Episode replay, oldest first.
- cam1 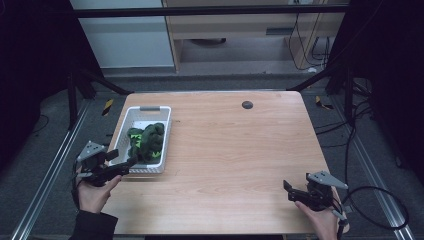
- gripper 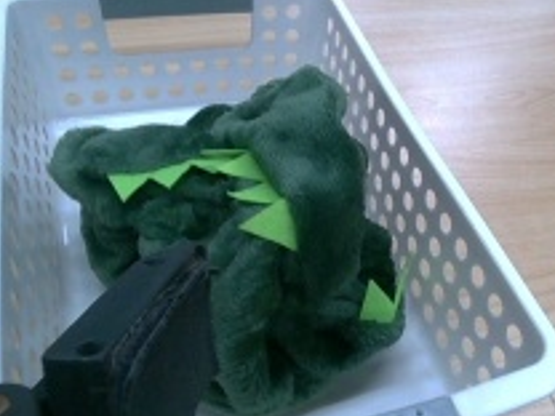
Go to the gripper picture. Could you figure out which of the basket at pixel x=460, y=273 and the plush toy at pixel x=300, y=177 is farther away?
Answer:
The basket.
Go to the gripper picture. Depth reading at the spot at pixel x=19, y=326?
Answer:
Around 0.196 m.
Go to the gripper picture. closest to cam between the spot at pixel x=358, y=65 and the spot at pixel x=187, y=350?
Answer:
The spot at pixel x=187, y=350.
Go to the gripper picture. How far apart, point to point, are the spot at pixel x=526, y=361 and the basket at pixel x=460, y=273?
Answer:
Around 0.047 m.
